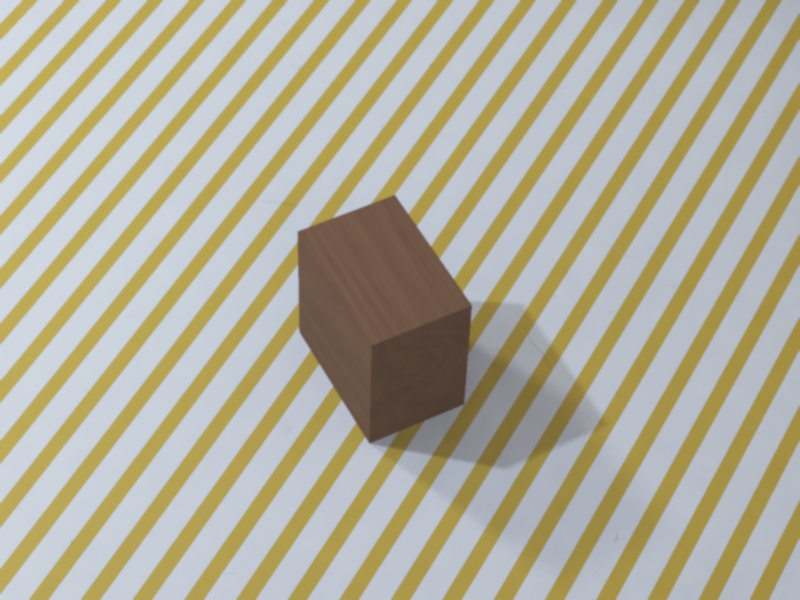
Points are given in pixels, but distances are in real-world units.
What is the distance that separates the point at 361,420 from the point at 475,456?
0.032 meters

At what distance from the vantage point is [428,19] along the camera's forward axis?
679 mm

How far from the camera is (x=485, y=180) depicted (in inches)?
25.06

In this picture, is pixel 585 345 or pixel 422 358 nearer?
pixel 422 358

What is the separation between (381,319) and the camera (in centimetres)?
54.8

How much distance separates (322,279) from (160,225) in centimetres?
8.0

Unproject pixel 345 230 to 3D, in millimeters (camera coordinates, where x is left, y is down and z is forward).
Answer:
(14, -18, 567)

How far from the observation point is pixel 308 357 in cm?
59.4

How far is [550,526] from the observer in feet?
1.840

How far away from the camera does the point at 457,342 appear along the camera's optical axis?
0.561 meters

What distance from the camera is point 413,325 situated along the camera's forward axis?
1.795ft

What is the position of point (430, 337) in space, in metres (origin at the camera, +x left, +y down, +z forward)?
(-0.008, 0.010, 0.553)

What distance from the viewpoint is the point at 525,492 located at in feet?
1.861

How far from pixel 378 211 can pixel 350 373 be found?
43mm

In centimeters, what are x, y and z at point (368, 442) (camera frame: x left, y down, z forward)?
(0.8, 3.8, 57.6)

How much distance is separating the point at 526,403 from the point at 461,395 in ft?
0.061

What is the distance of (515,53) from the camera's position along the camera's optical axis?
0.670 metres

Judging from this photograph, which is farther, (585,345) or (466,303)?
(585,345)

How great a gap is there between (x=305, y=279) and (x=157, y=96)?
0.109 meters

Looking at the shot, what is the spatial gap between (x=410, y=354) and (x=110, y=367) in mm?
89
